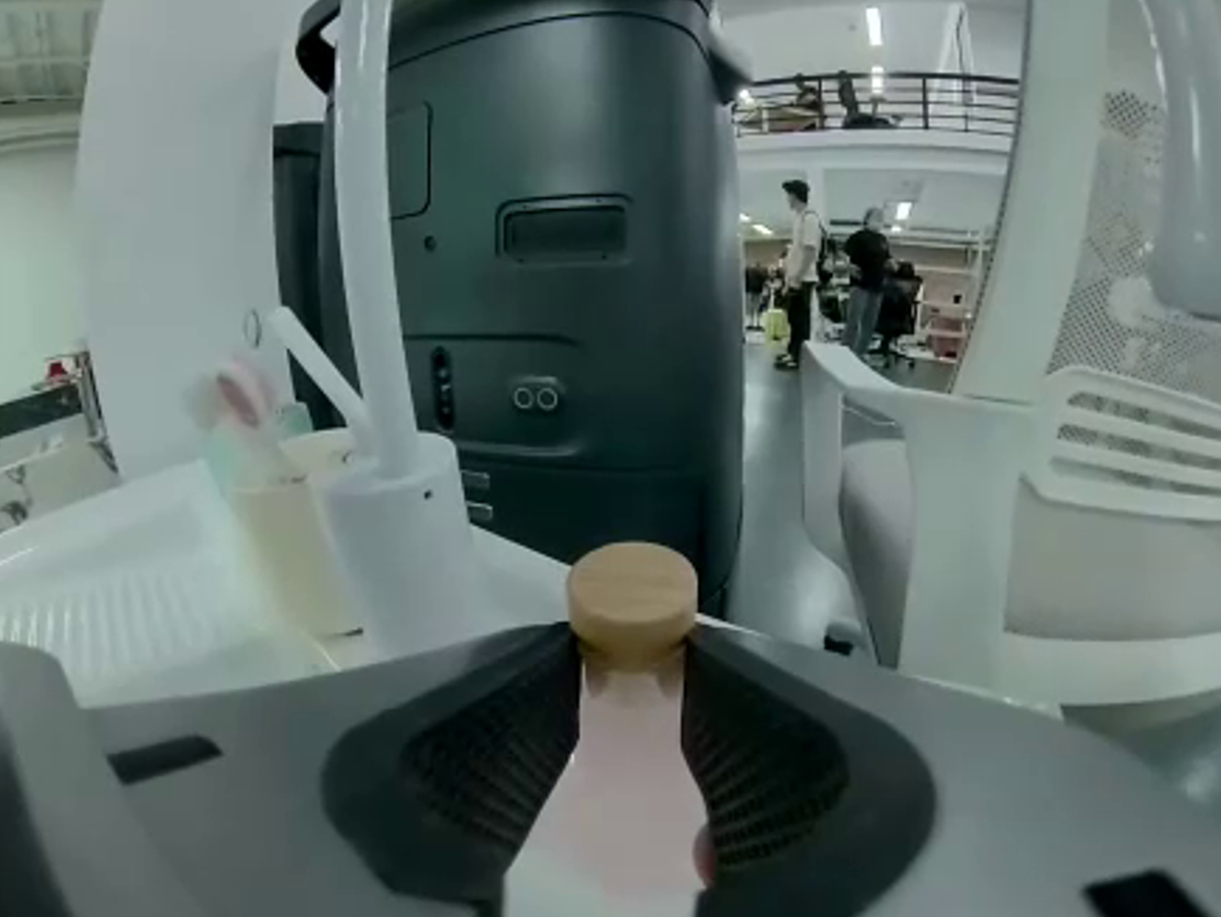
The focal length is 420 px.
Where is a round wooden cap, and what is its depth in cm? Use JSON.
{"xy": [631, 600], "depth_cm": 10.1}
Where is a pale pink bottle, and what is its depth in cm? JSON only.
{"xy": [609, 817], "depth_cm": 10.7}
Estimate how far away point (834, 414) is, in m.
0.48
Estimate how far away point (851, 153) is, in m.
4.02
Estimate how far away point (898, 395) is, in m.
0.25
